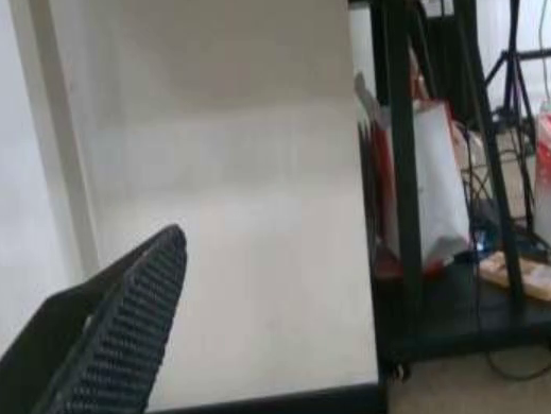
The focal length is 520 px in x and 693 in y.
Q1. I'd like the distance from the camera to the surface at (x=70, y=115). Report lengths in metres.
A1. 0.806 metres or so.

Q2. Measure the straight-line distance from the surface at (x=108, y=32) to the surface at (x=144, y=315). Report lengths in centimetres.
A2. Around 80.8 centimetres, point to point.

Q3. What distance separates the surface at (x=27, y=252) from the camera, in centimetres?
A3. About 96.0 centimetres.

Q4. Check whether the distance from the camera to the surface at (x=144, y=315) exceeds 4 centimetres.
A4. yes

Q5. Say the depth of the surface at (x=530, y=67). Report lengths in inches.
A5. Close to 107.8 inches.

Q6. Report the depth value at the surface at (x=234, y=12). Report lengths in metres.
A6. About 0.819 metres from the camera.

